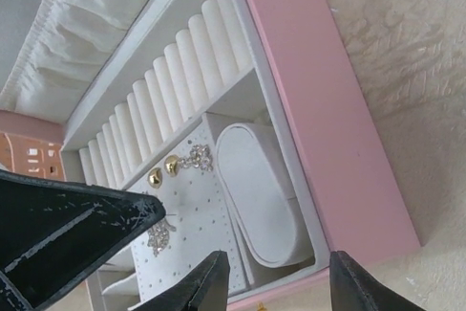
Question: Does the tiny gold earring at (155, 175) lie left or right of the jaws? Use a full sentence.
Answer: To grasp the tiny gold earring at (155, 175), the jaws have to slide left.

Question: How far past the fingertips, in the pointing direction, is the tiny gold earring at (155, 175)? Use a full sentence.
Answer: The fingertips would draw level with the tiny gold earring at (155, 175) after a forward move of 0.100 metres.

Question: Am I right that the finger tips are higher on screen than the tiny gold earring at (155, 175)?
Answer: No.

